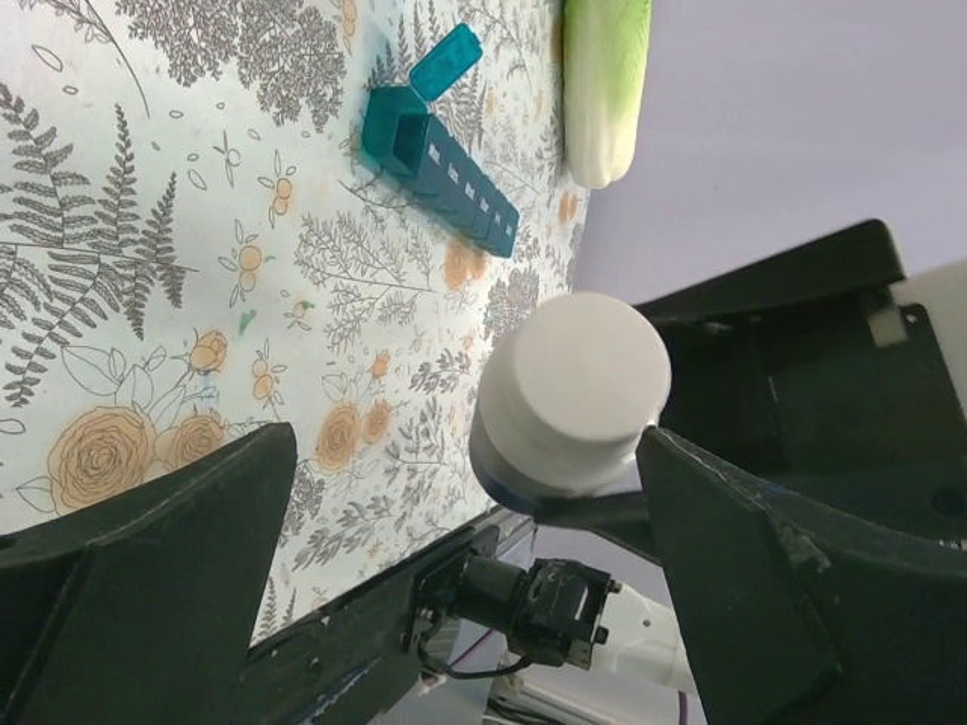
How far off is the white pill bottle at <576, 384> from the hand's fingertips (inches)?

1.2 inches

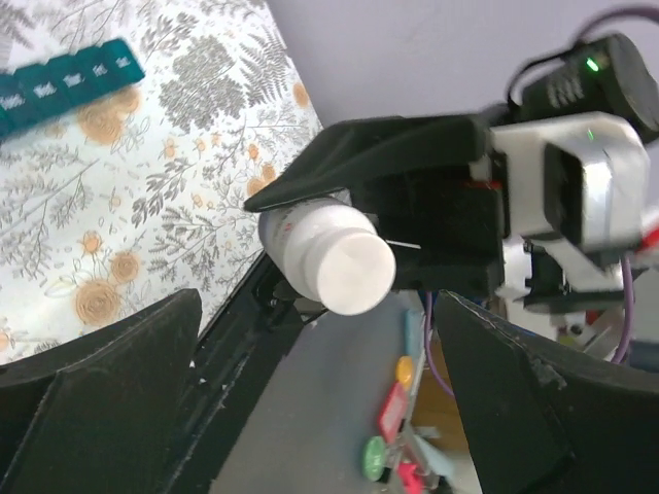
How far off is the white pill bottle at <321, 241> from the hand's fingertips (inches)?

1.3 inches

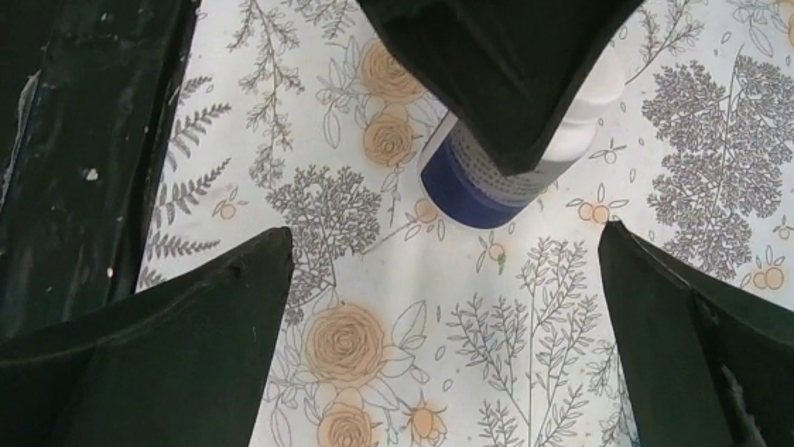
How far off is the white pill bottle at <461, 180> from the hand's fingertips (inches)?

2.5 inches

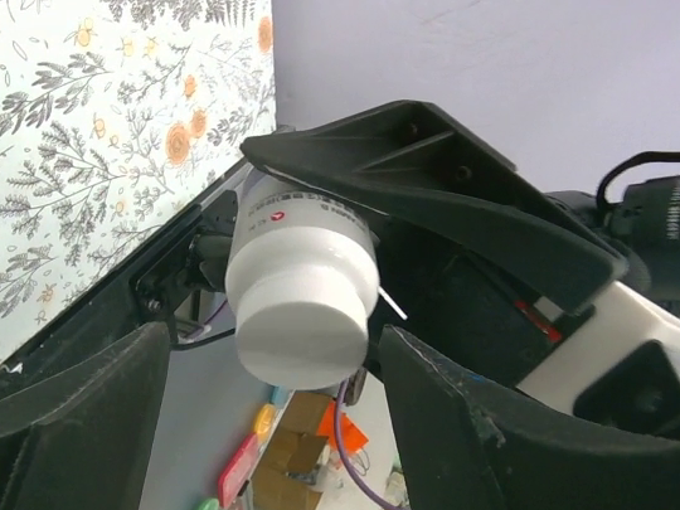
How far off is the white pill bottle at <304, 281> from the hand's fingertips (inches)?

0.8 inches

